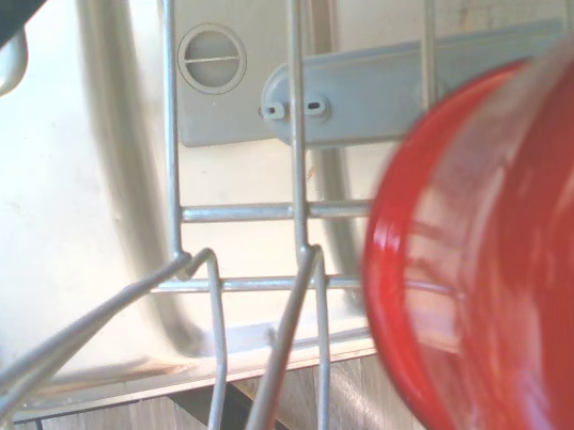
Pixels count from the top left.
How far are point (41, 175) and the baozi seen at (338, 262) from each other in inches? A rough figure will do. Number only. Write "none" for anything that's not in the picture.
none
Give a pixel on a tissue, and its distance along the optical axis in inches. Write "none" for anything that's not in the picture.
none
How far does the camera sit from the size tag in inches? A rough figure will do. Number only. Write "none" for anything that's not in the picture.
none
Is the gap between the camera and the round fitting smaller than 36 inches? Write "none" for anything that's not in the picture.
Yes.
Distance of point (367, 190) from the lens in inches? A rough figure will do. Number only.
17
